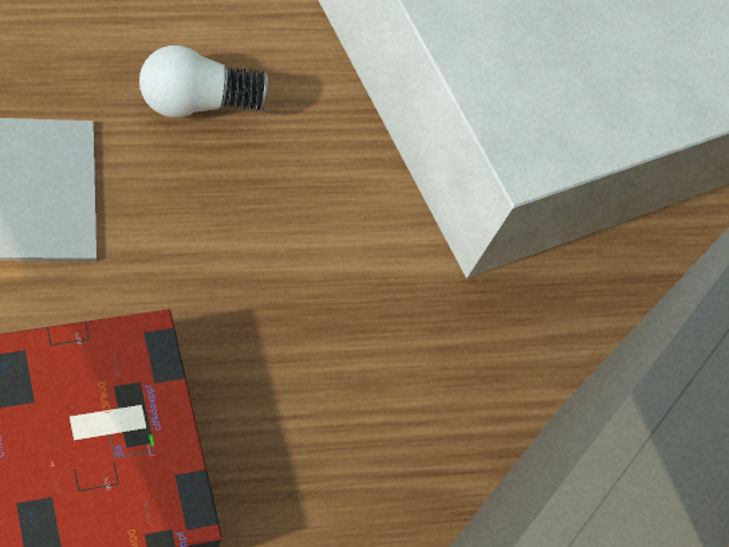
sensor-to-tile at (14,189) distance:
22.6 in
distance between the bulb at (197,83) and the tile at (14,189):
3.1 in
d(the box at (82,449), the spot at (190,78)):
6.1 in
depth difference (the spot at (394,333) farther than the box at (82,449)):
3.1 in
